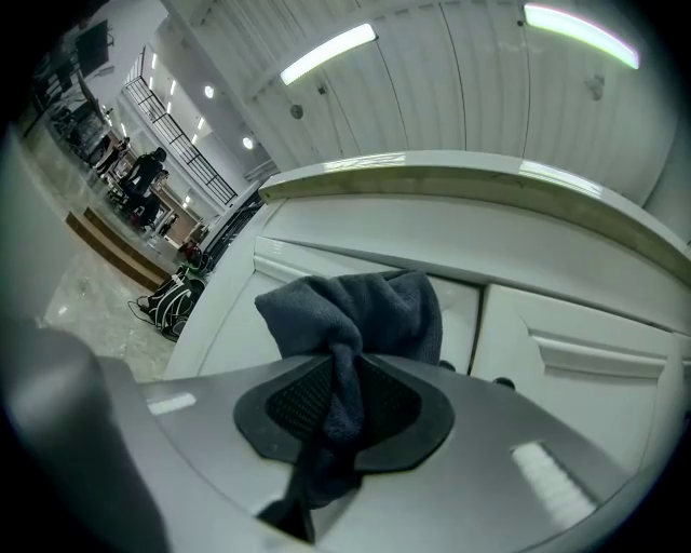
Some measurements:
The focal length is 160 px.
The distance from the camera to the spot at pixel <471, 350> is 3.1 inches.
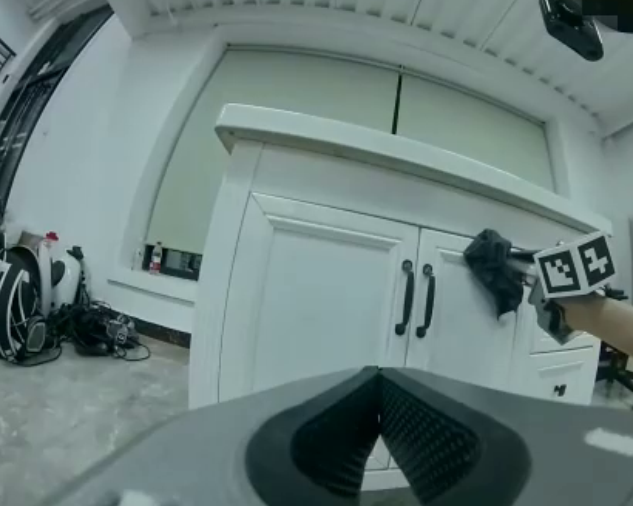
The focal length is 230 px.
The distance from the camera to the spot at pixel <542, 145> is 60.9 inches.
